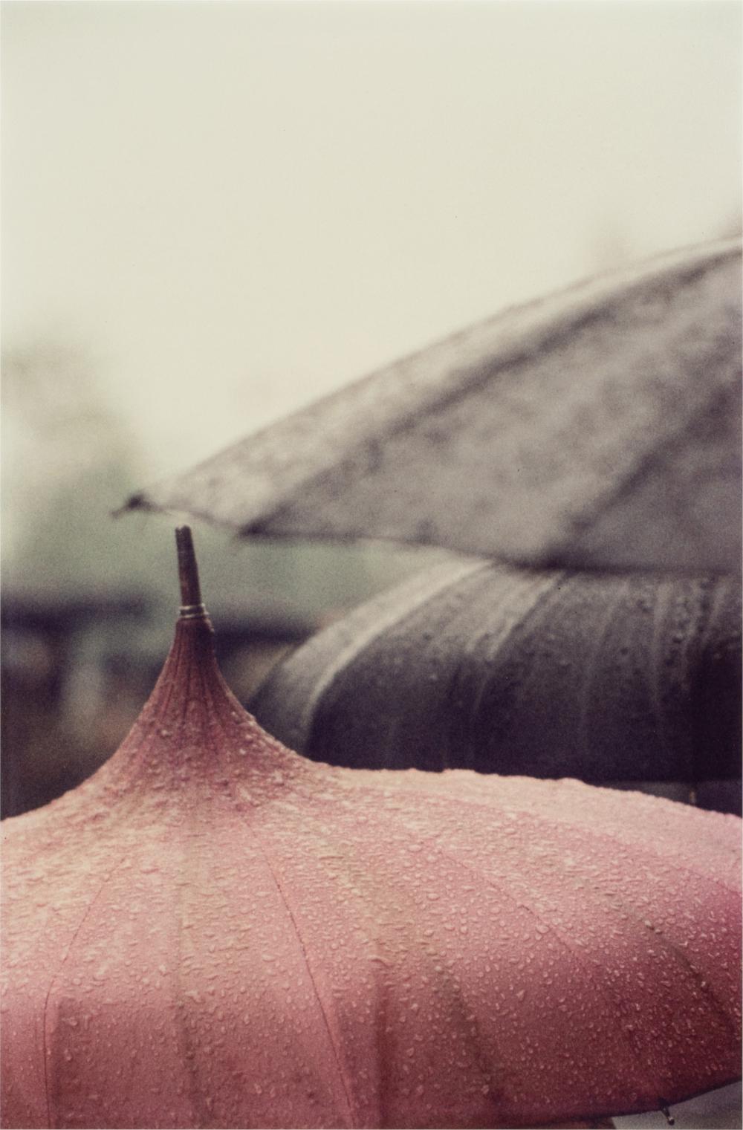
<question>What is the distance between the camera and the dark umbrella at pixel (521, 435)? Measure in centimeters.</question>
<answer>Around 122.6 cm.</answer>
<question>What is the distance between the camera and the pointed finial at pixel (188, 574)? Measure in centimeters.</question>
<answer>Around 133.9 cm.</answer>
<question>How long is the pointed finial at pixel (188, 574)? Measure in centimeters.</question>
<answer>7.7 cm or so.</answer>
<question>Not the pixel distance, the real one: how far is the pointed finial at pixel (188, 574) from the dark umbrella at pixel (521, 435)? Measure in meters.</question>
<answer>Straight line: 0.310 m.</answer>
